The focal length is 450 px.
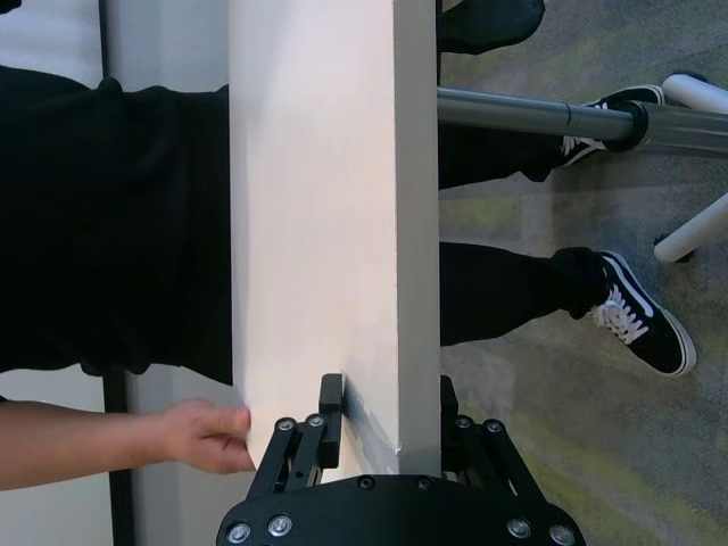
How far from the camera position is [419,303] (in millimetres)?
148

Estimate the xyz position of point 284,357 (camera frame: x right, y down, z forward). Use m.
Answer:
(-0.047, 0.051, 0.287)

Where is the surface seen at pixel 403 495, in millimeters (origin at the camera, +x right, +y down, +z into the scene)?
(11, 54, 109)

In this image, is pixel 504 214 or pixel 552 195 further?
pixel 504 214

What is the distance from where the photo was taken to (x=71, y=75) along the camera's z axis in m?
1.075

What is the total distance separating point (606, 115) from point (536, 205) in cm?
76.3

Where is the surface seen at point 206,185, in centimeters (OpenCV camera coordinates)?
(-18.1, -10.9, 52.7)

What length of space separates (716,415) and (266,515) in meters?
0.951

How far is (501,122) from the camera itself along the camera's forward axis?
0.375 metres

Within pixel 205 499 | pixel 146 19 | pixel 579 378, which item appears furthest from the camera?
pixel 205 499

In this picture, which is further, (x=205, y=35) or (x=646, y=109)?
(x=205, y=35)

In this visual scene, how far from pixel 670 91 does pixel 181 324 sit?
2.800 feet

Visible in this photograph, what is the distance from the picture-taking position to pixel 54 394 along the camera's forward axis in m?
1.148

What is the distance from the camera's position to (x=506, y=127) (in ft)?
1.253

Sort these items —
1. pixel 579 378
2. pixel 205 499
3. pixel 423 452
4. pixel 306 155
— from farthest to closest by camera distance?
pixel 205 499
pixel 579 378
pixel 306 155
pixel 423 452

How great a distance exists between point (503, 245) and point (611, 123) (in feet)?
2.858

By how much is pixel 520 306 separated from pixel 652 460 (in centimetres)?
46.7

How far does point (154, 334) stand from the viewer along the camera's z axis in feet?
1.721

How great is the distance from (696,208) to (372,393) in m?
0.882

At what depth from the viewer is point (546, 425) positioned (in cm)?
114.1

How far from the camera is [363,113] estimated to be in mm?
163

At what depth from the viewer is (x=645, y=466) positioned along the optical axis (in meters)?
0.901

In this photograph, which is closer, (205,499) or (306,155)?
(306,155)
